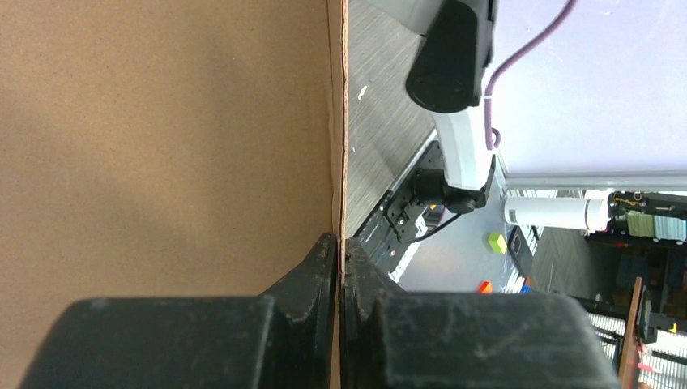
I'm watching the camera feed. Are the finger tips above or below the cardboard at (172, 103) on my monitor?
below
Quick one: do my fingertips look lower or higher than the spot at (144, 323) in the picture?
higher
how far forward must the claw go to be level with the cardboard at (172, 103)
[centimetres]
approx. 11.5 centimetres
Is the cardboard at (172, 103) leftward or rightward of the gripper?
left
